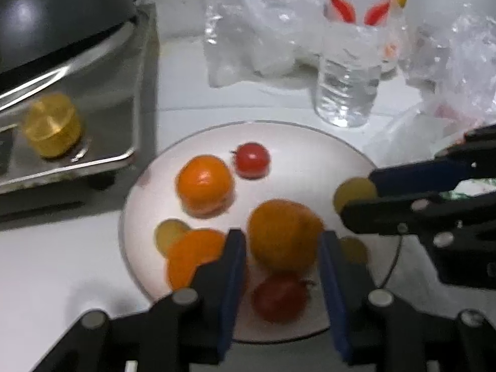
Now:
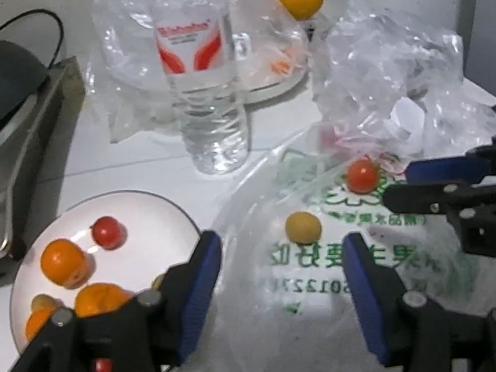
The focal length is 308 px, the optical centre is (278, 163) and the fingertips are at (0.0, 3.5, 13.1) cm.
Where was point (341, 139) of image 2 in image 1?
[461, 111]
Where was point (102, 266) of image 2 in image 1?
[244, 197]
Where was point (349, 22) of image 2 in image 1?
[467, 21]
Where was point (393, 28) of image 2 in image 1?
out of view
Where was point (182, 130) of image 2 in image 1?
[326, 80]
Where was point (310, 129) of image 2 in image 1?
[422, 103]
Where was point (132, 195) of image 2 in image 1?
[282, 126]
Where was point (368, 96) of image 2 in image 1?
[476, 82]
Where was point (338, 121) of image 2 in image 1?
[450, 99]
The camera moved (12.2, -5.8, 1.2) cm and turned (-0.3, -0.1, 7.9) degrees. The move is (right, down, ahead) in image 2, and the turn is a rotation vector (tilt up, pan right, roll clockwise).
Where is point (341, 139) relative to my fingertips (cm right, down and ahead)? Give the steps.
In image 1: (461, 111)
Lens distortion: too large to triangulate
Depth ≈ 25.3 cm
Right of the camera = (x - centre x) * depth / focal length = (341 - 278) * 25.3 / 308 = 5.2 cm
Down from the camera = (y - centre y) * depth / focal length = (139 - 163) * 25.3 / 308 = -2.0 cm
From the fingertips = (right, down, depth) - fingertips = (5.2, -2.0, 25.3) - (0.0, 3.5, 13.1) = (5.2, -5.5, 12.2) cm
If I closed now, would that point be between the fingertips? no
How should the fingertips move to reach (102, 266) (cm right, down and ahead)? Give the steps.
In image 1: (244, 197)
Lens distortion: too large to triangulate
Depth ≈ 21.1 cm
Right of the camera ≈ -14.4 cm
Down from the camera ≈ 8.5 cm
From the fingertips = (right, down, depth) - fingertips = (-14.4, 8.5, 21.1) - (0.0, 3.5, 13.1) = (-14.4, 5.0, 8.0) cm
If I closed now, would that point be between the fingertips? no
